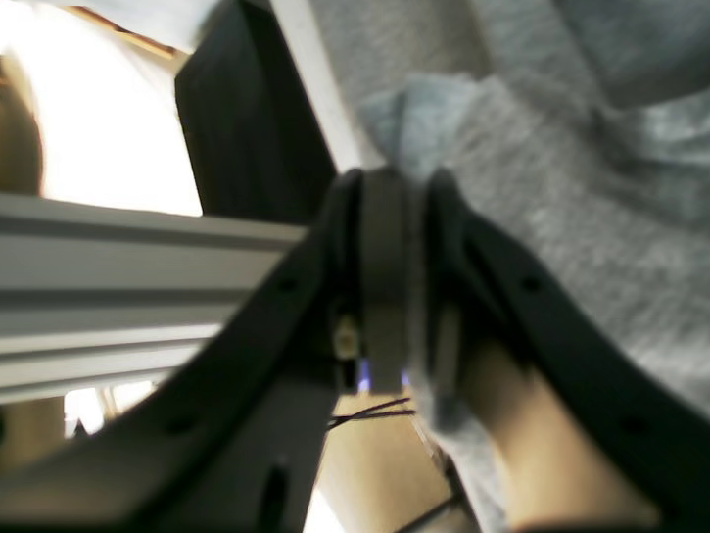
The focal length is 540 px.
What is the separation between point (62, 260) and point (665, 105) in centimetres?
21.0

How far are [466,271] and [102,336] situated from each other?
16.3cm

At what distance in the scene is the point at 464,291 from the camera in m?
0.089

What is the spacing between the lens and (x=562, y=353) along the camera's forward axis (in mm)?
68

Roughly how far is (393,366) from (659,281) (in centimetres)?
10.3

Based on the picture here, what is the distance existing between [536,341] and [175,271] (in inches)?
7.41

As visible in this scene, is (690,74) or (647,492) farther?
(690,74)

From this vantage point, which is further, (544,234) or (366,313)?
(544,234)

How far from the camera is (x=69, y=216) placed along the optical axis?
213 millimetres

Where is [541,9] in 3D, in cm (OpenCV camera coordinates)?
(6.7, -9.2, 18.1)

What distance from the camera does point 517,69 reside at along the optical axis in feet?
0.608

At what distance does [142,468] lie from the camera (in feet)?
0.185

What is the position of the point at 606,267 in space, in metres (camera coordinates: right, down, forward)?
(0.081, 0.001, 0.165)

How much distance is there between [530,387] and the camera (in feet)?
0.233

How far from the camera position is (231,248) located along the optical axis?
0.257 meters

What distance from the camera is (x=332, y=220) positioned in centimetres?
10.0

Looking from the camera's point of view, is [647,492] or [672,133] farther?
[672,133]

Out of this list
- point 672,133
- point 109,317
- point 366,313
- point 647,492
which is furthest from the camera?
point 109,317

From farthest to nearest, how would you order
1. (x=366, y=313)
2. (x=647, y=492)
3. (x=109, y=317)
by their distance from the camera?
(x=109, y=317) → (x=366, y=313) → (x=647, y=492)

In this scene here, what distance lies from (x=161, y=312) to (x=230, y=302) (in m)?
0.032

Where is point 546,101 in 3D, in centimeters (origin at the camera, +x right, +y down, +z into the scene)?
(6.7, -5.7, 17.7)

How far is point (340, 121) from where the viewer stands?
0.253m

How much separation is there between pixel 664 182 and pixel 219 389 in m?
0.147
